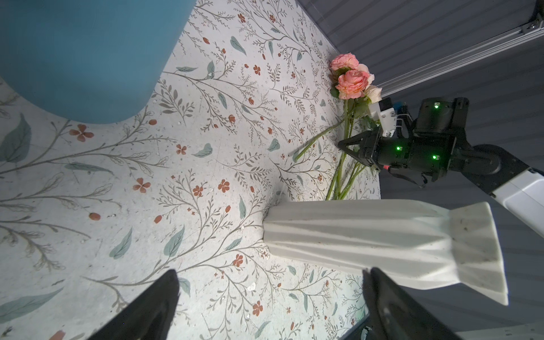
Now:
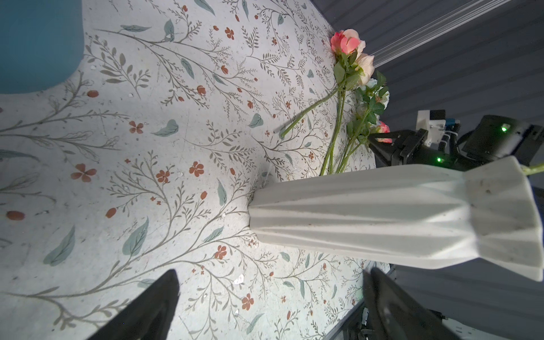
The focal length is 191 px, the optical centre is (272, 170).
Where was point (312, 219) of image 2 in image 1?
[322, 238]
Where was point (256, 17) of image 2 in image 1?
[279, 55]
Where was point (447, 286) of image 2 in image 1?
[447, 316]
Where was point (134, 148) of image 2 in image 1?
[178, 166]
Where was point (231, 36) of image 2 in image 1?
[258, 72]
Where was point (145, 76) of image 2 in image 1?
[190, 108]
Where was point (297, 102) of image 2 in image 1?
[309, 128]
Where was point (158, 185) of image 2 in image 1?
[194, 198]
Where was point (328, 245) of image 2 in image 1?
[334, 262]
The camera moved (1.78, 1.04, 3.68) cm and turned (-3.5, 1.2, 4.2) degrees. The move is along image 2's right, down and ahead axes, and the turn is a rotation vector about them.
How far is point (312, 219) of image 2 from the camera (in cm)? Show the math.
In image 1: (322, 238)
Lens distortion: small
With the camera's turn undone = (322, 238) rotated by (3.5, -1.2, -4.2) degrees = (321, 221)
Parallax in x = 321 - 312 = 9 px, too small to triangulate
Estimated depth ≈ 18.9 cm
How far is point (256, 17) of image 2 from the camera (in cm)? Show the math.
In image 1: (279, 55)
Lens distortion: small, but non-square pixels can throw off triangulation
Estimated depth ≈ 33.3 cm
